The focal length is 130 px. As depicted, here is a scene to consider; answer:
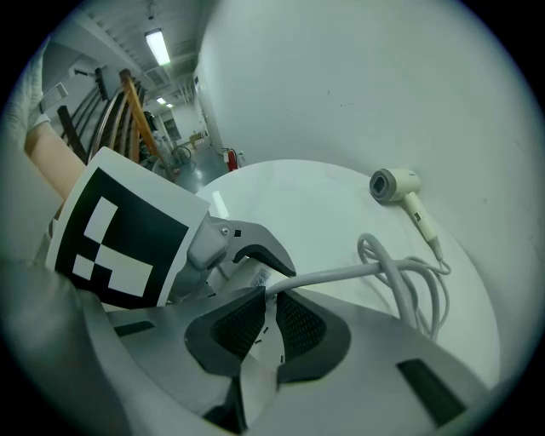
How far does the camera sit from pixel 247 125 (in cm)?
95.2

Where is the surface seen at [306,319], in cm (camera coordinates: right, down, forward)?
(2.1, 6.1, 6.5)

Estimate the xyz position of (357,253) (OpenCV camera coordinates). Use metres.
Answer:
(0.140, 0.054, 0.184)

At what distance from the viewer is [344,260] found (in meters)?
0.181

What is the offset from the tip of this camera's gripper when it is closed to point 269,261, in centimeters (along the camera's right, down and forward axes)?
(0.4, -0.6, 3.8)

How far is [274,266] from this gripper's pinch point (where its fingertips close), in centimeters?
4.3

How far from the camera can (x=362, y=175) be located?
316 millimetres

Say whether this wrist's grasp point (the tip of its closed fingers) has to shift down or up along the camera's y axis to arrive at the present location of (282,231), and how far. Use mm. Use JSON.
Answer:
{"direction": "up", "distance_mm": 33}

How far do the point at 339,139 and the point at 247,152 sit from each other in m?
1.081

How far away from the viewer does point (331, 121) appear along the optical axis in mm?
355

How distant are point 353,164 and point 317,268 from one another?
0.381m

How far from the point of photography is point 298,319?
0.072 m

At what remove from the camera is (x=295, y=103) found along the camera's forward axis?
0.440 metres

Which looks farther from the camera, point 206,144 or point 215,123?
point 206,144

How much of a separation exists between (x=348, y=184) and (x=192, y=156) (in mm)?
4265

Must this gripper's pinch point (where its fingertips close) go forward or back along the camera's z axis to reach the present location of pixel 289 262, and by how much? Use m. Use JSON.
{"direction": "forward", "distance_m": 0.048}

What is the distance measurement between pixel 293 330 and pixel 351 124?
1.627ft

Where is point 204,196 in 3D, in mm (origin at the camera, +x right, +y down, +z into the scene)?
(-192, -69, 341)

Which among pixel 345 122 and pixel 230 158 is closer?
pixel 345 122

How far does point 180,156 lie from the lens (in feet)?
8.613

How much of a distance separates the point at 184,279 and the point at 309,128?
610mm

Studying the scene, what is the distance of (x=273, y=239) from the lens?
14.2 cm

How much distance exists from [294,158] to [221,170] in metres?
2.117

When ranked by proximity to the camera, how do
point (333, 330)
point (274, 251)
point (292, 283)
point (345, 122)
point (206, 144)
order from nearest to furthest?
point (333, 330)
point (292, 283)
point (274, 251)
point (345, 122)
point (206, 144)

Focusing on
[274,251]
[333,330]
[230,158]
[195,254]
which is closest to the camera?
[333,330]

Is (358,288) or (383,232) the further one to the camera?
(383,232)

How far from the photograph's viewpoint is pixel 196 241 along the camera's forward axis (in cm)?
6.8
